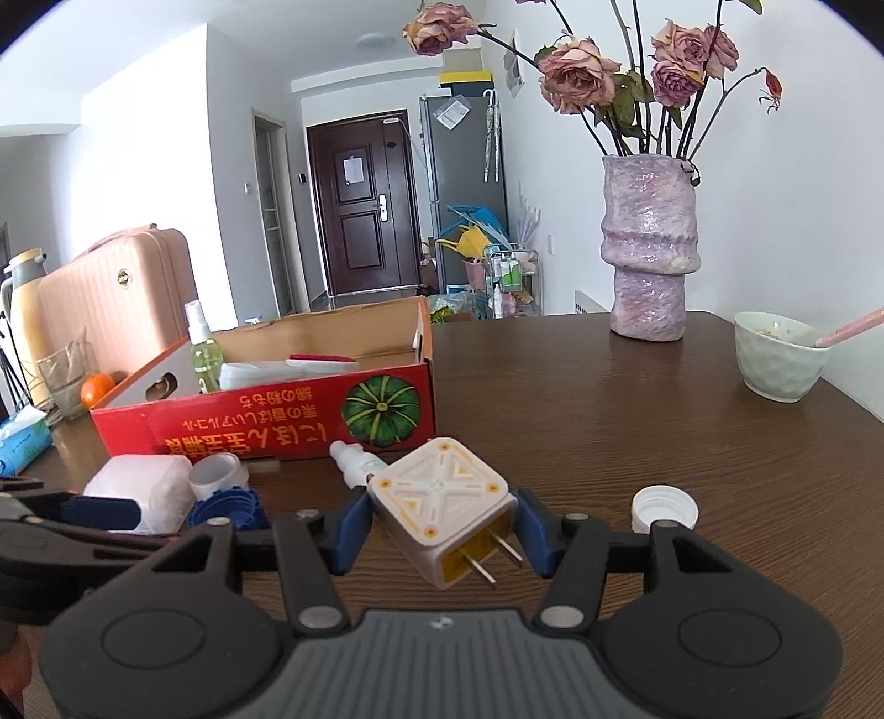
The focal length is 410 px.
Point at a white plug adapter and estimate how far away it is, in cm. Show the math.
Pixel: (443, 505)
Endpoints: (400, 549), (506, 485)
Size in pixels = sqrt((506 - 400)**2 + (549 - 485)**2) = 124 px
Physical size ~ 4.0 cm
Distance from the camera = focal length * physical size / size in pixels = 410 * 4.0 / 124 = 13.2 cm
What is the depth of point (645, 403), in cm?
34.7
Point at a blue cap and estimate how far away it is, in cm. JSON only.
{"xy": [237, 503], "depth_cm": 24.5}
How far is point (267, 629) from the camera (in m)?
0.050
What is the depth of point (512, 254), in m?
1.844
